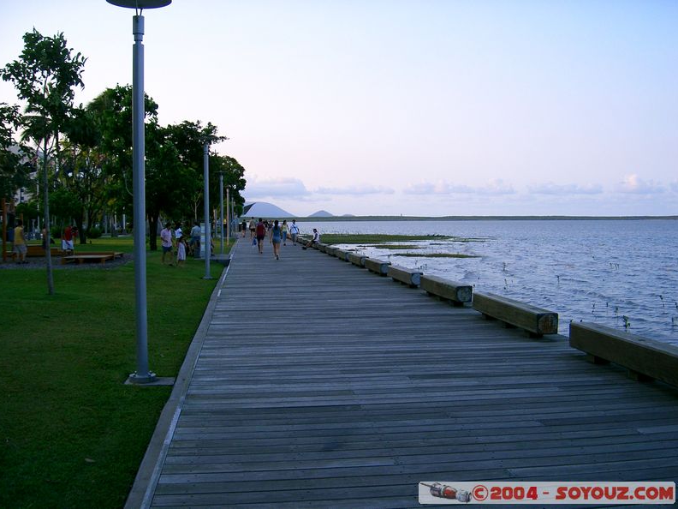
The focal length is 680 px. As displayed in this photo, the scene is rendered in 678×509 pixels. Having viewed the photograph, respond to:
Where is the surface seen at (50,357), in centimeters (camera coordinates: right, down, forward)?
(-346, 124, 812)

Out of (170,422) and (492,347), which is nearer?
(170,422)

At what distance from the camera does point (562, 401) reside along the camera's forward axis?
624 cm

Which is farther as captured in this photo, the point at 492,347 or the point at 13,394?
the point at 492,347

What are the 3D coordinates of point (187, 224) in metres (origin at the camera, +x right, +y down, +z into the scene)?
(-9.09, -1.78, 40.80)

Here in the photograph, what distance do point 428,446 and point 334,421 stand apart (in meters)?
0.95

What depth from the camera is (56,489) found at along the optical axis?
4.33 meters

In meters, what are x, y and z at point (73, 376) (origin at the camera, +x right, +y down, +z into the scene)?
(-2.84, 1.31, 7.25)

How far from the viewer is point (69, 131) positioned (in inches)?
556

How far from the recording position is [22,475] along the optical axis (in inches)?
178

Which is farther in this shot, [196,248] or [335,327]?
[196,248]

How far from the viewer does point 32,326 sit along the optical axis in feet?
33.7

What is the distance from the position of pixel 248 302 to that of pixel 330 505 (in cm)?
967

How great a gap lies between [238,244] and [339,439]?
3957 centimetres

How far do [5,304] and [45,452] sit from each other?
27.5 feet

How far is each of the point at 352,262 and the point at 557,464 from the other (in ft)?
63.7

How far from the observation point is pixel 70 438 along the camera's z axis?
5302mm

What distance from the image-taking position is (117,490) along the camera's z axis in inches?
171

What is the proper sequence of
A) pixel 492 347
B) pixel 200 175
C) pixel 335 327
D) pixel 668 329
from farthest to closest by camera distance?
1. pixel 200 175
2. pixel 668 329
3. pixel 335 327
4. pixel 492 347

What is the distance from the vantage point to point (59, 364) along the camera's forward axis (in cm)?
778

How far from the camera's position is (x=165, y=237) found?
2359 cm

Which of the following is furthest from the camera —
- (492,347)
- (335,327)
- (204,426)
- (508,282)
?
(508,282)

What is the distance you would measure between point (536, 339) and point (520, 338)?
0.77 feet
